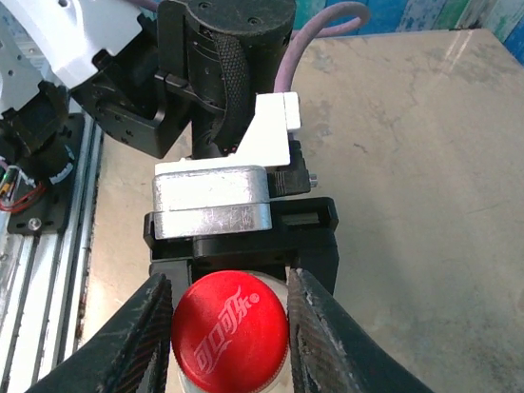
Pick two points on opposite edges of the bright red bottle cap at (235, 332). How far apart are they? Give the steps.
Actual span: about 2.7 cm
Edges: (171, 332), (287, 332)
Span in the image = 287 - 171 = 116 px
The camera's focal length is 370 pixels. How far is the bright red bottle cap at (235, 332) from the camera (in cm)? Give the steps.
Distance = focal length * actual span / span in the image = 370 * 2.7 / 116 = 8.6 cm
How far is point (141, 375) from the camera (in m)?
0.071
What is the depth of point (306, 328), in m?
0.075
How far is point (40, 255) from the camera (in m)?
0.443
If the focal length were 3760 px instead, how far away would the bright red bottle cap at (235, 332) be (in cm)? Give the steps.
Distance = focal length * actual span / span in the image = 3760 * 2.7 / 116 = 87.5 cm
